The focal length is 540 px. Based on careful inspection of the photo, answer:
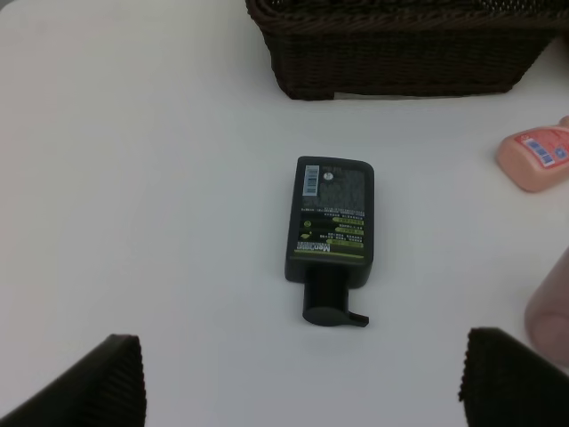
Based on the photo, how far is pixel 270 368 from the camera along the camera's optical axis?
0.373 m

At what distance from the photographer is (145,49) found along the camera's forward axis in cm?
56.1

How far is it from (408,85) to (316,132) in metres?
0.100

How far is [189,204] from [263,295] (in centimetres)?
10.5

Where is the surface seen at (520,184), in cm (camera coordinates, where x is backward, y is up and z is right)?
(-46.9, 2.8, 19.9)

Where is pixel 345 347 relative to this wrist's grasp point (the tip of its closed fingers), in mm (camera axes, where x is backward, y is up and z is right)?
(-260, -62, 37)

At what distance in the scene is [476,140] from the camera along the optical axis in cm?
50.5

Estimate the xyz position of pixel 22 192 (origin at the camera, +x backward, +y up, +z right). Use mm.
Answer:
(-451, 20, -221)

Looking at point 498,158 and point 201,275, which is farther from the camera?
point 498,158

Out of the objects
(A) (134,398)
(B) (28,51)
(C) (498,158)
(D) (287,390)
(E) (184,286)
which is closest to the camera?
(A) (134,398)

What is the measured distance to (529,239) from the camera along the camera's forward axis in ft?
1.454

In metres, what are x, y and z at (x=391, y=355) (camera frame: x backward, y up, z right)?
(-0.382, -0.097, 0.072)

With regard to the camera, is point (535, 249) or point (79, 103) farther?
point (79, 103)

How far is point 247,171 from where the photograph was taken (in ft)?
1.558

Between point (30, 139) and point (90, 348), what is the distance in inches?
8.42

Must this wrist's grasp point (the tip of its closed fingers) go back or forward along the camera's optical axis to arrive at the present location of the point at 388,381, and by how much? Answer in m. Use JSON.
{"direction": "forward", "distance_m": 0.247}

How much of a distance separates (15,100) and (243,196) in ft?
0.796

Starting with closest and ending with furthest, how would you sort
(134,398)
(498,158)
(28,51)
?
(134,398) → (498,158) → (28,51)

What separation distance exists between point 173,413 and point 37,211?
204 mm

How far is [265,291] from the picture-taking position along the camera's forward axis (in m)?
0.407

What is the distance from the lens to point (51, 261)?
0.415 meters

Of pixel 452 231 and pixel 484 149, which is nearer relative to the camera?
pixel 452 231

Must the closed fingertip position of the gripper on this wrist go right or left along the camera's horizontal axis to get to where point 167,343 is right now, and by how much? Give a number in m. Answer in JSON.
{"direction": "left", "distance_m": 0.089}

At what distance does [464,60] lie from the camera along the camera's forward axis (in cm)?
48.6

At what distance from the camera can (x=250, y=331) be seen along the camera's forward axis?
1.275ft

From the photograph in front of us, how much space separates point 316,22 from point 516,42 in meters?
0.179

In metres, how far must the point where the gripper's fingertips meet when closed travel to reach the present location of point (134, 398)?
0.038
